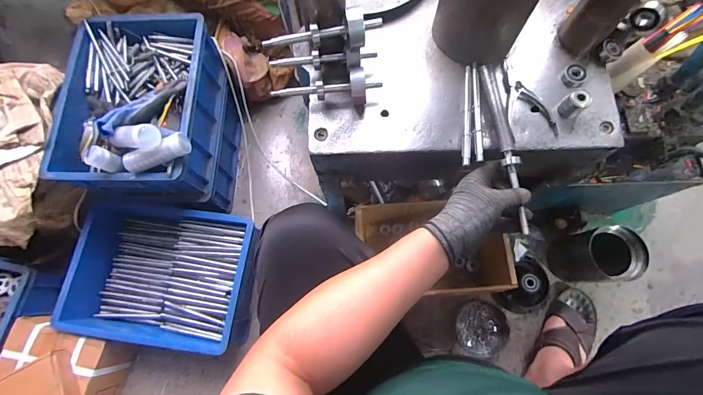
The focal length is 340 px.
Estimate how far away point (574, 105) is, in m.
0.482
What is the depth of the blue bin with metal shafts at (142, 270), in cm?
80.9
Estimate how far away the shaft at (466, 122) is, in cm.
50.8
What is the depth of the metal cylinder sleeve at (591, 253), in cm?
81.1
